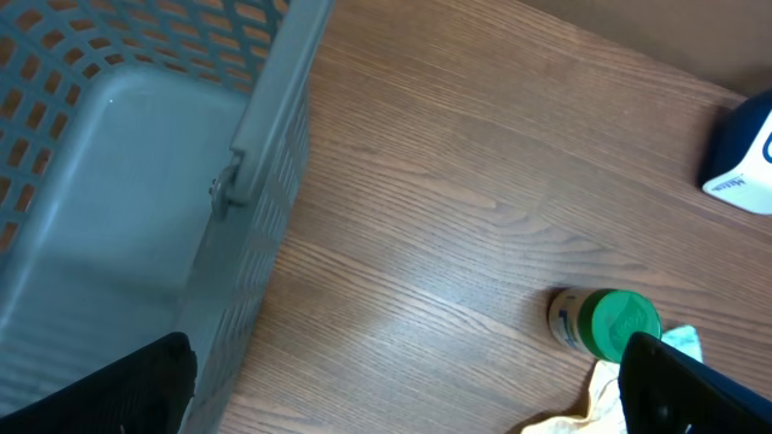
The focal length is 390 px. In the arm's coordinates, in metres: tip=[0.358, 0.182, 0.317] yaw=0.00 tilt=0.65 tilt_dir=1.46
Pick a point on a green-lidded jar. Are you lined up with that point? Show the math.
Green-lidded jar: pixel (596, 315)
Spot straight below the gripper: (359, 306)
Error right in the picture ≈ 0.173 m
Error up in the picture ≈ -0.001 m
Picture right, in the arm's axes = (cos(yaw), sin(yaw)) = (cos(0.00), sin(0.00)) = (1.000, 0.000)
Picture up, in the arm's axes = (-sin(yaw), cos(yaw)) = (0.000, 1.000)
Move = error right × picture right + error up × picture up = 0.173 × (1.000, 0.000) + (-0.001) × (0.000, 1.000) = (0.173, -0.001) m
Goal = tip + move = (0.358, 0.182) + (0.173, -0.001) = (0.531, 0.181) m
Length of the move = √(0.173² + (-0.001)²) = 0.173 m
Lined up (within 0.02 m)? 0.173 ≥ 0.02, so no
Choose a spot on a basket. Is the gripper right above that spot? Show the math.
Basket: pixel (153, 142)
Spot straight below the gripper: (359, 306)
Error right in the picture ≈ -0.223 m
Error up in the picture ≈ 0.168 m
Picture right, in the arm's axes = (cos(yaw), sin(yaw)) = (cos(0.00), sin(0.00)) = (1.000, 0.000)
Picture up, in the arm's axes = (-sin(yaw), cos(yaw)) = (0.000, 1.000)
Move = error right × picture right + error up × picture up = -0.223 × (1.000, 0.000) + 0.168 × (0.000, 1.000) = (-0.223, 0.168) m
Goal = tip + move = (0.358, 0.182) + (-0.223, 0.168) = (0.135, 0.350) m
Length of the move = √((-0.223)² + 0.168²) = 0.279 m
Lined up (within 0.02 m)? 0.279 ≥ 0.02, so no
